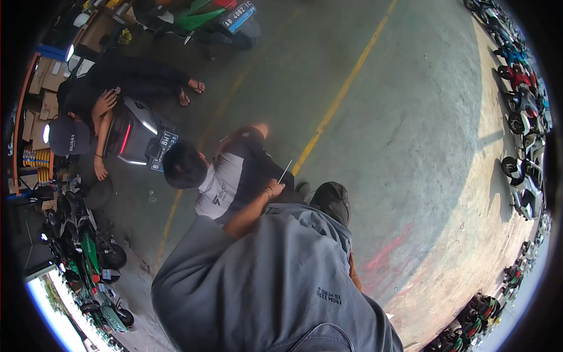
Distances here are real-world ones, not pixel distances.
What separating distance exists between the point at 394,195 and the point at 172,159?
1.71 m

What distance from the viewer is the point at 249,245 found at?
0.882ft

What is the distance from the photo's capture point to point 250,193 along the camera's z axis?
0.84 m

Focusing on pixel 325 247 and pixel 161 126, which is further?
pixel 161 126

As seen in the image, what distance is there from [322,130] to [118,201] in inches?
103.83

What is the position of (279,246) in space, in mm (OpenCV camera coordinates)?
(-5, 113, 271)

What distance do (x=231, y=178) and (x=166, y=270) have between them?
656mm

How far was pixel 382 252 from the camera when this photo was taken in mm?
1482

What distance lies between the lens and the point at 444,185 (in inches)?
55.20

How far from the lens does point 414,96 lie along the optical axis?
1.31m

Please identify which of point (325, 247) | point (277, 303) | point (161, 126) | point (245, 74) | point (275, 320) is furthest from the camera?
point (245, 74)

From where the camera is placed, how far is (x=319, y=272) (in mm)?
262

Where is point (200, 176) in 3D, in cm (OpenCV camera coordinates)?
(-37.1, 0.8, 76.1)

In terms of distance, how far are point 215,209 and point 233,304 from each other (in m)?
0.73

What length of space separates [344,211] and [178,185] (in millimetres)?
712

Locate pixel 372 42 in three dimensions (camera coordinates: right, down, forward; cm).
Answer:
(88.0, -128.0, 124.2)

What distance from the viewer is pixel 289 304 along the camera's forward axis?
0.17m

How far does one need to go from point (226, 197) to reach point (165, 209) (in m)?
1.25

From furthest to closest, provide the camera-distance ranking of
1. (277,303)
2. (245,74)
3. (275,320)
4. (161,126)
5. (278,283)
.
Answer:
(245,74), (161,126), (278,283), (277,303), (275,320)

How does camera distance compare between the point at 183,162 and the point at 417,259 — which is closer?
the point at 183,162

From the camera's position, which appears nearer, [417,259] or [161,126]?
[161,126]

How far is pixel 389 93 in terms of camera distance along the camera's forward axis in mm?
1323

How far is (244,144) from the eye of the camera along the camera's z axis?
85.8 cm
